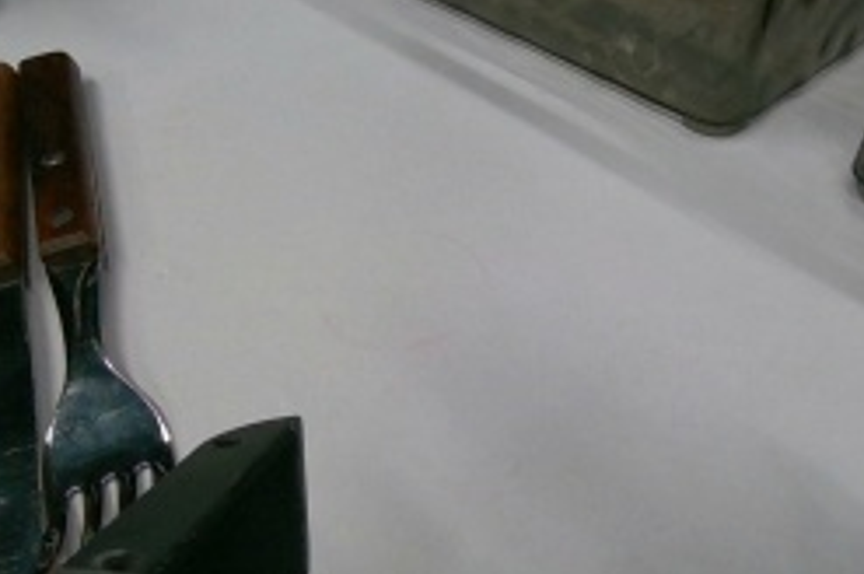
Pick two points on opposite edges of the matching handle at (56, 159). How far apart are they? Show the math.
Actual span ≈ 1.4 cm
Edges: (30, 163), (89, 155)
Span in the image = √((89 − 30)² + (163 − 155)²) = 60 px
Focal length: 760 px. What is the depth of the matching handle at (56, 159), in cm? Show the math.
Distance = focal length × actual span / span in the image = 760 × 1.4 / 60 = 17.7 cm
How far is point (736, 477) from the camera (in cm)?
14.2
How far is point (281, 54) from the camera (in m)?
0.248
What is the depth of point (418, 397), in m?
0.158
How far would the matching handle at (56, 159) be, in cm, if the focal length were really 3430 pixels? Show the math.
Distance = focal length × actual span / span in the image = 3430 × 1.4 / 60 = 80.0 cm
